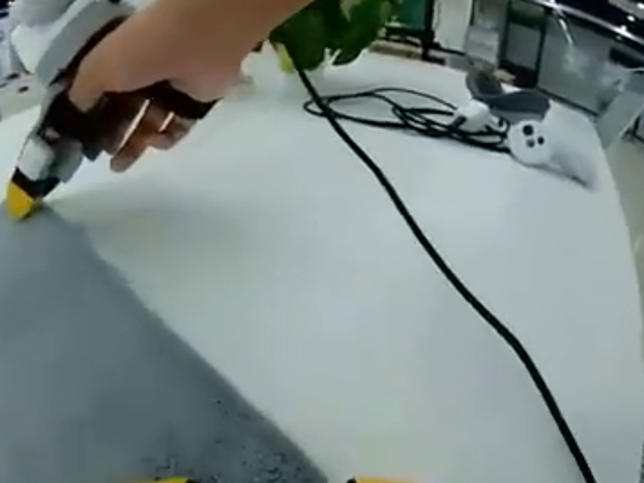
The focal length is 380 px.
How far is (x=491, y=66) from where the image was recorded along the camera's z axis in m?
5.42

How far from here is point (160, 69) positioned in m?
0.18

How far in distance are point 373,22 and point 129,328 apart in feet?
1.82

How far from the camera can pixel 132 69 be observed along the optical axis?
0.18 meters

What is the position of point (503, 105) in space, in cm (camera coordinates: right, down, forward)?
(30.8, -24.0, 57.2)

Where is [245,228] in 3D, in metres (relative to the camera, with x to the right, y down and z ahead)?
(-0.051, -0.009, 0.253)

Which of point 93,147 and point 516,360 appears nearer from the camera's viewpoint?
point 516,360

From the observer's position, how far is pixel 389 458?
0.416 ft

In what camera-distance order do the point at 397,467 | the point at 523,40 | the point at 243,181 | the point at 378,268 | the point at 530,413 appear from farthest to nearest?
the point at 523,40, the point at 243,181, the point at 378,268, the point at 530,413, the point at 397,467

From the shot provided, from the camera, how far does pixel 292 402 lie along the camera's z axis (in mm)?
145

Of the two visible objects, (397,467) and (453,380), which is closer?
(397,467)

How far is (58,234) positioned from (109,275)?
3.37 inches

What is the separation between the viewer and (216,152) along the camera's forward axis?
37.5cm

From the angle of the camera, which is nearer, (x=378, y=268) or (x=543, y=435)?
(x=543, y=435)

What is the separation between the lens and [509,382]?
0.16 m

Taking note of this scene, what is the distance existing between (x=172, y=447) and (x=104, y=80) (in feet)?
0.65

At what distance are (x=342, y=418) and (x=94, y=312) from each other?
5.51 inches

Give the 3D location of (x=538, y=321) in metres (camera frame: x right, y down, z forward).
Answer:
(0.131, 0.042, 0.201)

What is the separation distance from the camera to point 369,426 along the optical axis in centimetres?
13.9

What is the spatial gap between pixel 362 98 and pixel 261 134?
28.3 cm

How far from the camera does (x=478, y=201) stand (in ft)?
1.07

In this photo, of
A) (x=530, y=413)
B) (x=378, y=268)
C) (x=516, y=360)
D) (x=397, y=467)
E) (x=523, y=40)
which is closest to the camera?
(x=397, y=467)

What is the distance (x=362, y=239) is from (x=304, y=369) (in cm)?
11.4
